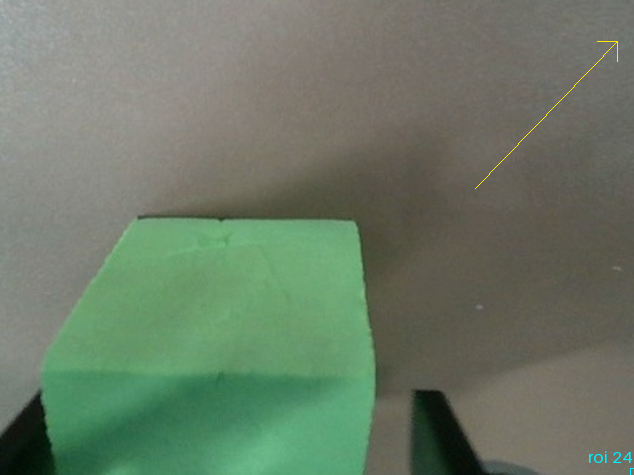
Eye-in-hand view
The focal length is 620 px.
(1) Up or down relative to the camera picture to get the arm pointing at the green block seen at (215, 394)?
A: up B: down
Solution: A: up
